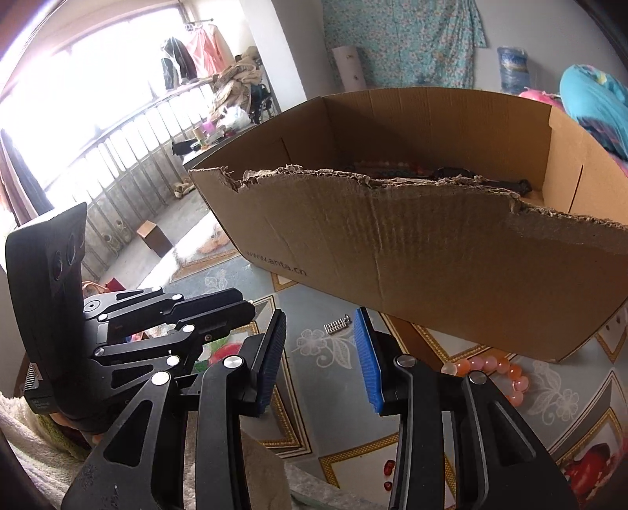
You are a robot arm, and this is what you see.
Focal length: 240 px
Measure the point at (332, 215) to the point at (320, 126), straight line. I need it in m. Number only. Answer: 0.209
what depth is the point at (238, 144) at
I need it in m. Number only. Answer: 0.180
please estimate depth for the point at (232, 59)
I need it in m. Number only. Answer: 1.624
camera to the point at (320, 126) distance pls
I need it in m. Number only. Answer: 0.259
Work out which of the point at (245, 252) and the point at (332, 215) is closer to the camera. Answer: point at (332, 215)
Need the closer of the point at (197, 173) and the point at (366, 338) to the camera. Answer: point at (366, 338)
